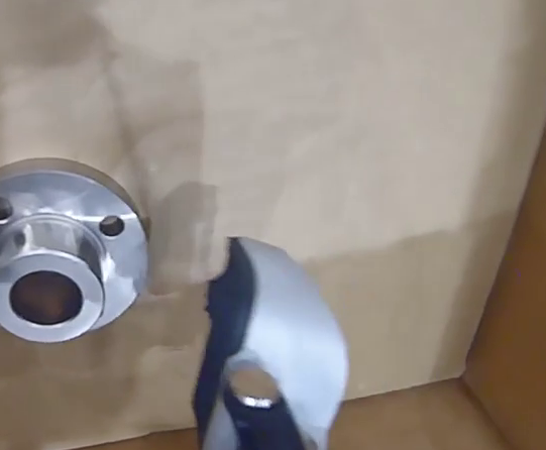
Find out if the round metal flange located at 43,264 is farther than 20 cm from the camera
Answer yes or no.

No

